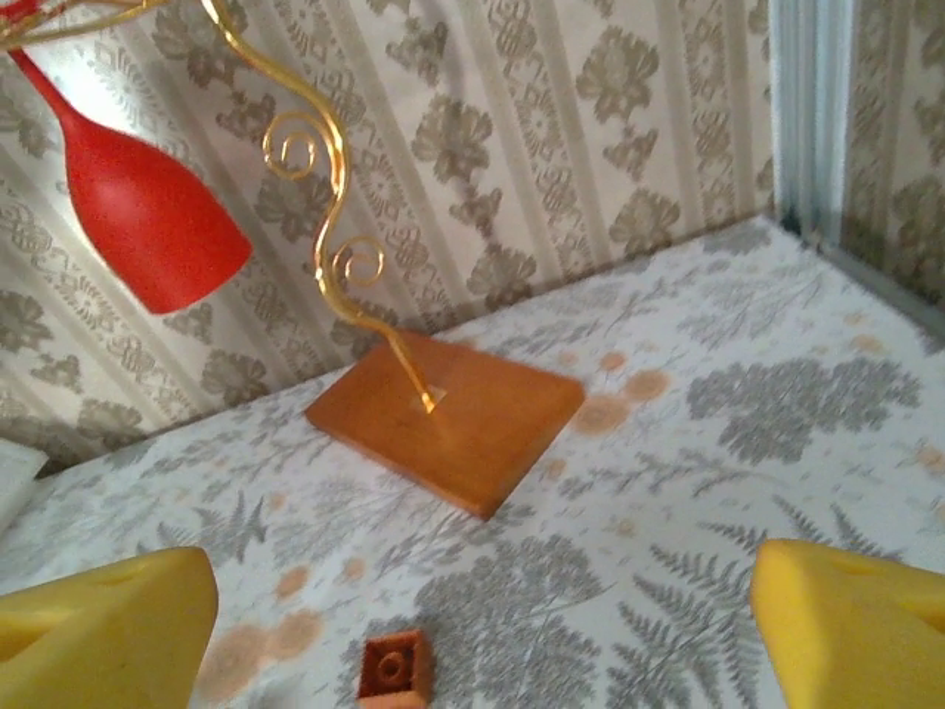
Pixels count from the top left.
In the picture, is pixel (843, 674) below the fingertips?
yes
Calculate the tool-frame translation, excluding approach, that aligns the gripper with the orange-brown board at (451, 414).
left by 1.8 centimetres, down by 15.1 centimetres
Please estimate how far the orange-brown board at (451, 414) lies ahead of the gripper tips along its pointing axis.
30.3 centimetres
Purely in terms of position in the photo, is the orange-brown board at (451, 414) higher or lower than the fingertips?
higher
